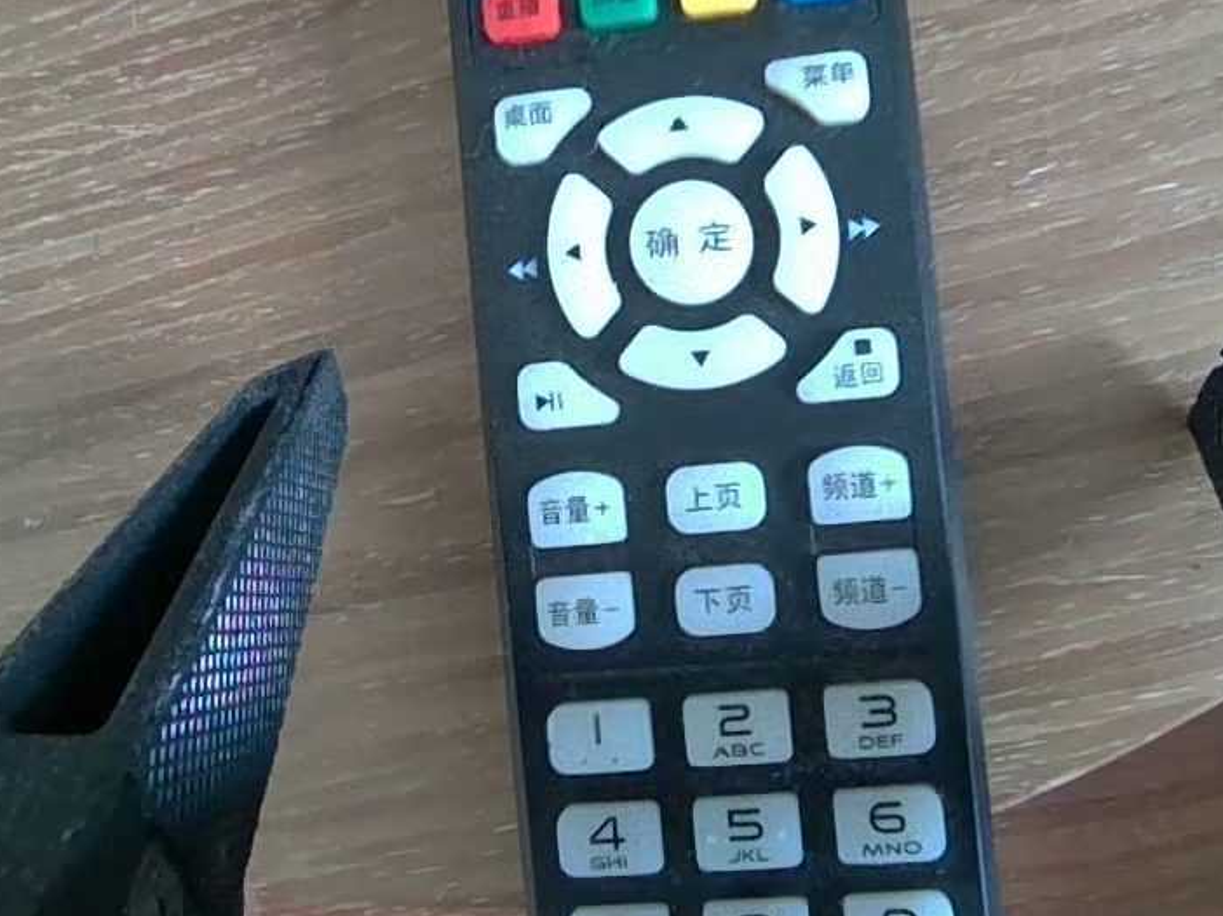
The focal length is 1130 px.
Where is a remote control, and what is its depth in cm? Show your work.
Location: (753, 798)
Edges: (487, 437), (945, 395)
Size in pixels = sqrt((945 - 487)^2 + (437 - 395)^2) = 460 px
True size ≈ 4.9 cm
Distance = focal length * true size / size in pixels = 1130 * 4.9 / 460 = 12.0 cm
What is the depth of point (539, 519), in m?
0.121
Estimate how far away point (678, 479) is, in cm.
11.9
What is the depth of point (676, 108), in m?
0.119
